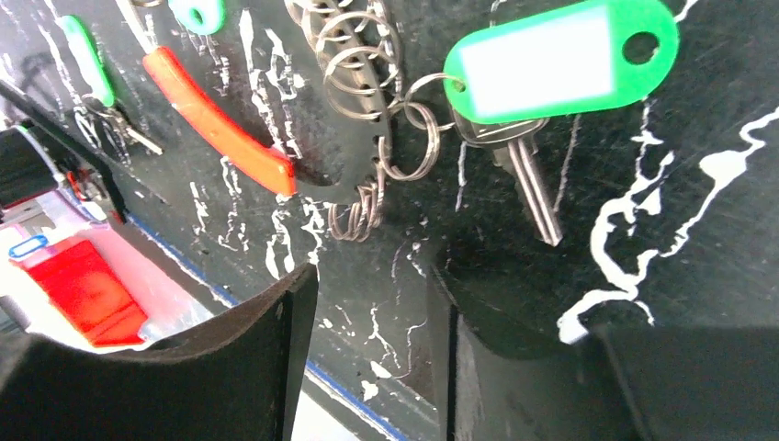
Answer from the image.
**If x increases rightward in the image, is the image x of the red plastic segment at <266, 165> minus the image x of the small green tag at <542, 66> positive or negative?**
negative

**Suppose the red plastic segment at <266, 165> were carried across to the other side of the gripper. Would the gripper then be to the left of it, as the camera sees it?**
yes

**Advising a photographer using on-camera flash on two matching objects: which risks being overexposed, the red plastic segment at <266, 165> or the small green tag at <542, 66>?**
the small green tag

